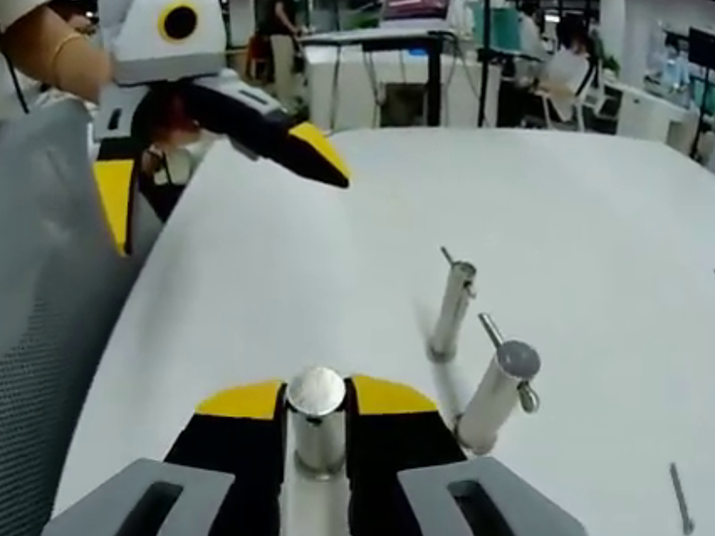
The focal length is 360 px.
I'd like the distance from the camera to point (492, 241). Measure in millimetres. -> 305 millimetres
What's the depth to point (430, 194)? Measure in millimetres. -> 380 millimetres
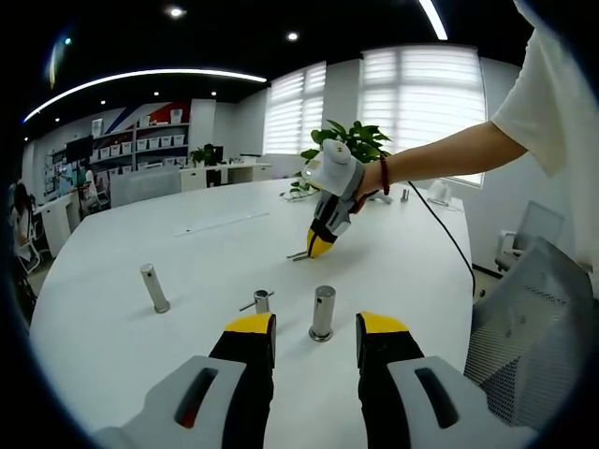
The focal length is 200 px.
I'd like the distance from the camera to point (223, 229). Measure in millimetres. -> 461 millimetres
What's the depth to point (437, 123)? Measure in millimetres. -> 1766 millimetres
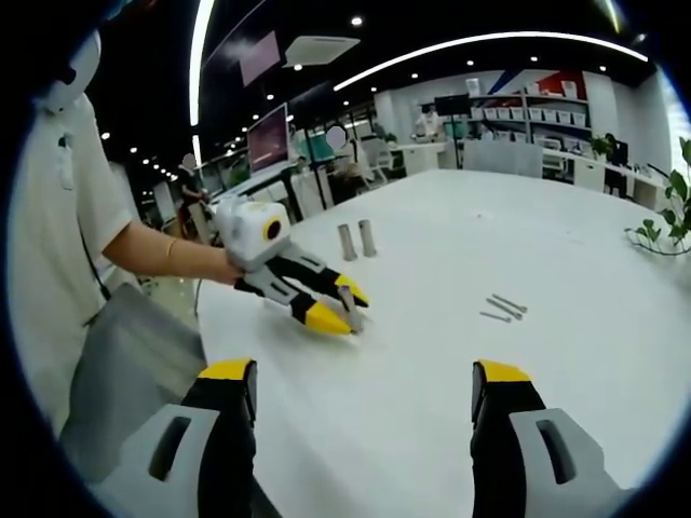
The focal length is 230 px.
I'd like the distance from the camera to point (319, 433). Measure in millimetres. -> 156 millimetres
What's the depth to point (226, 373)? Measure in millimetres. -> 116 millimetres
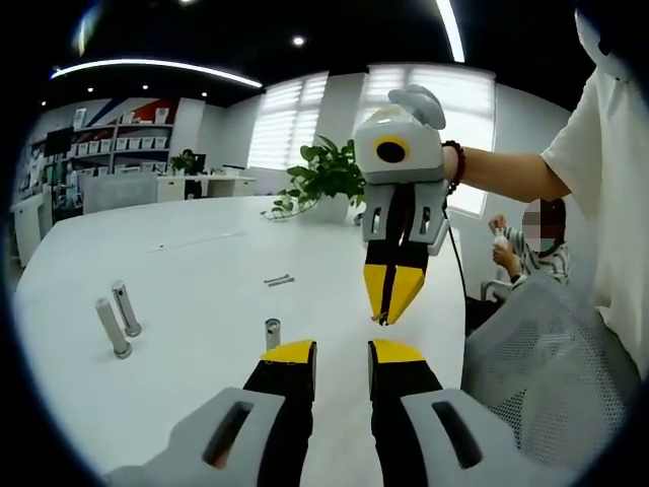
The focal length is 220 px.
I'd like the distance from the camera to point (331, 97). Measure in millimetres. -> 2640 millimetres
What's the depth to point (486, 279)? Measure in millimetres. -> 1953 millimetres
